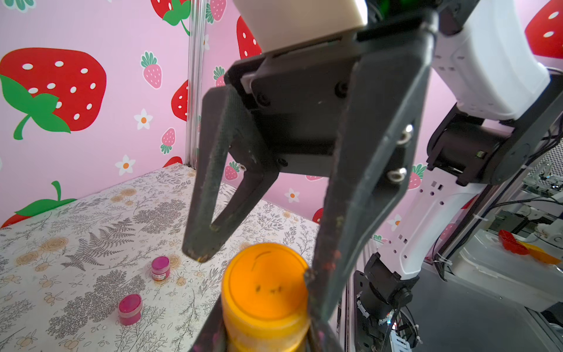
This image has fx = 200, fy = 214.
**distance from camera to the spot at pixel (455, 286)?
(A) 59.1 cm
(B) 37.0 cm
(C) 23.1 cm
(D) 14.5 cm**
A

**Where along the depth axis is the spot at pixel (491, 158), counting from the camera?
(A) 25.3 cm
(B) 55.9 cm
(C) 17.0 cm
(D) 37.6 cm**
A

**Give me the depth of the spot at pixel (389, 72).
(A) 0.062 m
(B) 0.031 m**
A

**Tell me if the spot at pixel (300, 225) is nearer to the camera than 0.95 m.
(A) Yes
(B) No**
A

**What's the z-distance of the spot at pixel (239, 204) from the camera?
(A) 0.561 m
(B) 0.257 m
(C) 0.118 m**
C

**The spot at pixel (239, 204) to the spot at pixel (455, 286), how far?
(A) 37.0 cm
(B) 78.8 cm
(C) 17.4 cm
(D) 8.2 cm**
B

